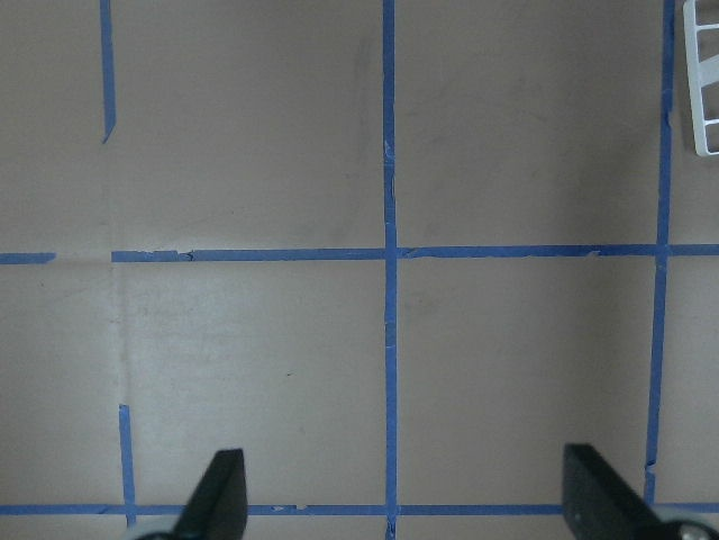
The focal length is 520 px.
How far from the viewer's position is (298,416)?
47.9 cm

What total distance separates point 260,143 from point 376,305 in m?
0.175

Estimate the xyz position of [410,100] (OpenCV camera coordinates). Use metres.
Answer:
(0.042, -0.145, 0.449)

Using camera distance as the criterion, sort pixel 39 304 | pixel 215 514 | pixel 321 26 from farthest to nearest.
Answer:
pixel 39 304
pixel 321 26
pixel 215 514

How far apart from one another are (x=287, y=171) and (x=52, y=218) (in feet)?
0.705

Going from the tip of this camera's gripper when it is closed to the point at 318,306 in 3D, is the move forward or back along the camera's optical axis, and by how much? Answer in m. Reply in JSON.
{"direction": "forward", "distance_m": 0.308}

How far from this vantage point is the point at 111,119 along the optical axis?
17.93 inches

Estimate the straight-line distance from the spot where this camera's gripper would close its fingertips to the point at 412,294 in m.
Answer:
0.309

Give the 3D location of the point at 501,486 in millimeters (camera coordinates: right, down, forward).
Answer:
(129, 200, 482)

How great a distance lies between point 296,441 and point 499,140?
1.067ft

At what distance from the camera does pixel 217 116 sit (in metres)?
0.453

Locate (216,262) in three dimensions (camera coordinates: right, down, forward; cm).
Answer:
(-13.0, -0.7, 46.6)

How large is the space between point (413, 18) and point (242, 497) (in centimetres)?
41.4

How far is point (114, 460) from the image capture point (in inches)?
19.18

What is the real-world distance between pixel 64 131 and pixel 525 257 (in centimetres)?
41.9

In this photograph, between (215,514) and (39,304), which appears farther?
(39,304)

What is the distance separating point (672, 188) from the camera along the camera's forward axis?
0.452 m

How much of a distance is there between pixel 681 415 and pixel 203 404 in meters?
0.435

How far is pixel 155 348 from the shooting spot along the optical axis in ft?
1.560

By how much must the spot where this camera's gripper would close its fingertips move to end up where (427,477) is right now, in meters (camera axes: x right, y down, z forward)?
(0.049, 0.134, 0.322)

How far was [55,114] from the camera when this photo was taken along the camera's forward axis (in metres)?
0.456

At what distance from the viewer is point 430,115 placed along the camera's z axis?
45.0 centimetres

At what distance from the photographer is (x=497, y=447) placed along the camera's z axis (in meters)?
0.478

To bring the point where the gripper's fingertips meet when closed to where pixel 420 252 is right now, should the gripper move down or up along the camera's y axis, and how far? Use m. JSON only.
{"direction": "up", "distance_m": 0.073}

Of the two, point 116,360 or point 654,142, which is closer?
point 654,142

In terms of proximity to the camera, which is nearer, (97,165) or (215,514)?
(215,514)

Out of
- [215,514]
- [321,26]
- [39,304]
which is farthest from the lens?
[39,304]
